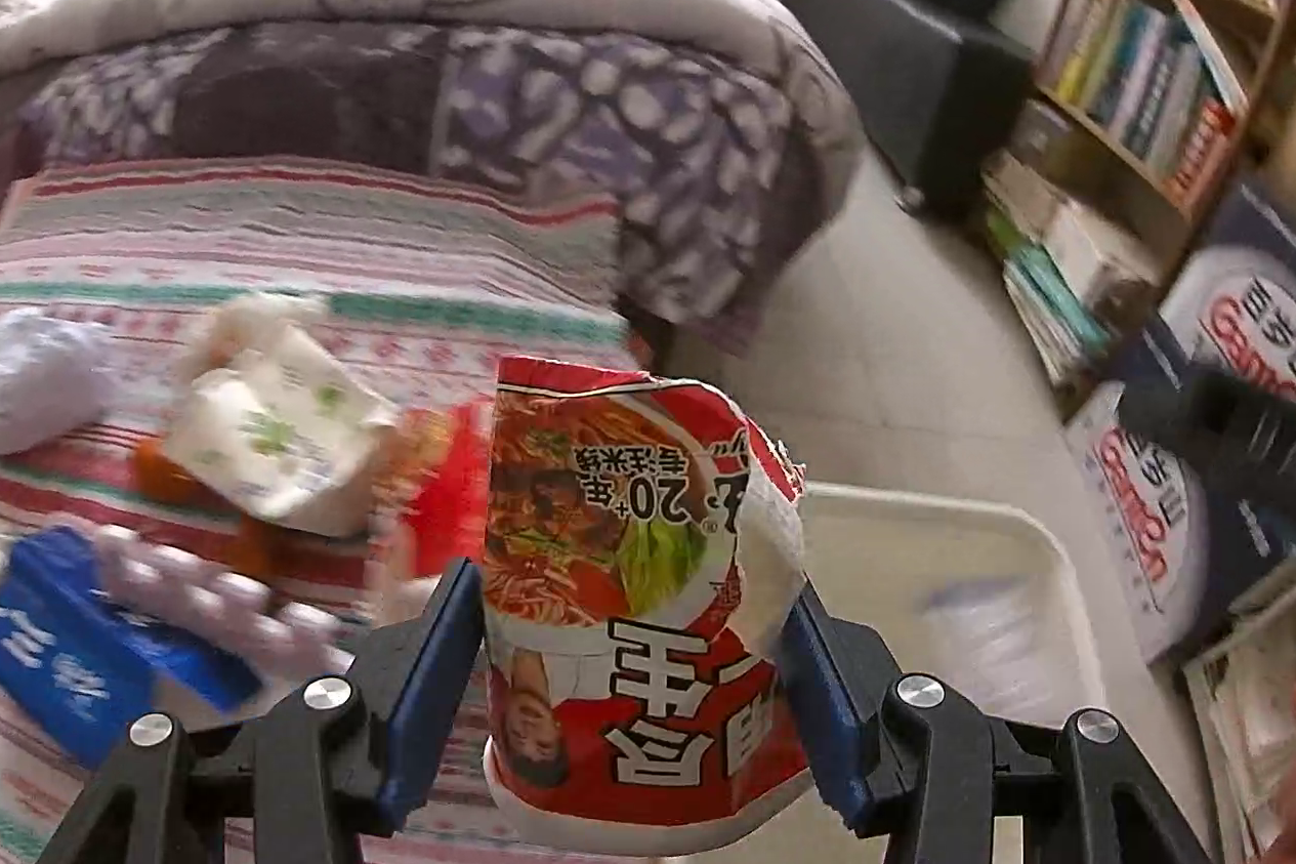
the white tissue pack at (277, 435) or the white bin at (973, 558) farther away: white bin
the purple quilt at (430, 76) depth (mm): 430
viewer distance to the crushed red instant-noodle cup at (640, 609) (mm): 93
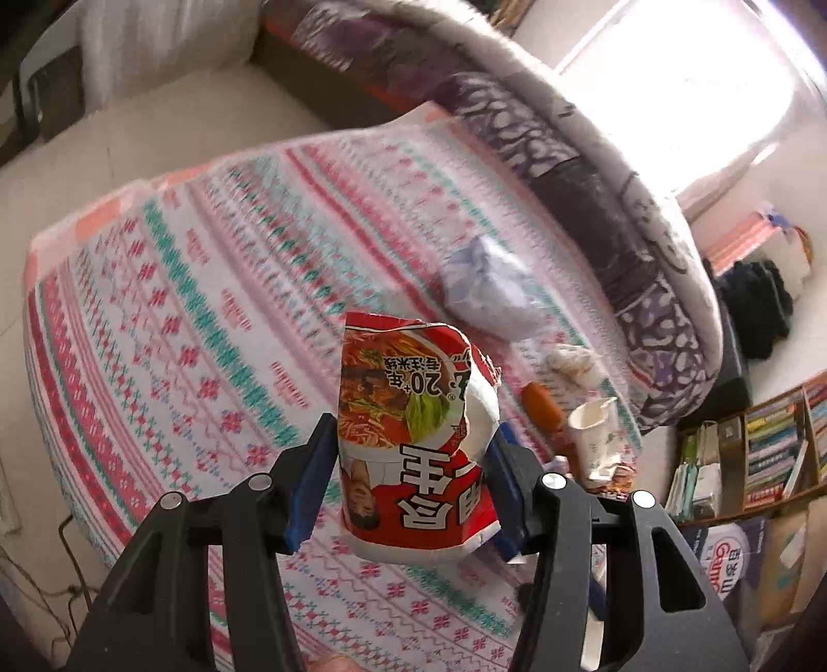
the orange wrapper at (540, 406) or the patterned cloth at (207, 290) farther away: orange wrapper
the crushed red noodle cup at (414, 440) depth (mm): 91
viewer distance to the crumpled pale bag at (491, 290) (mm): 260
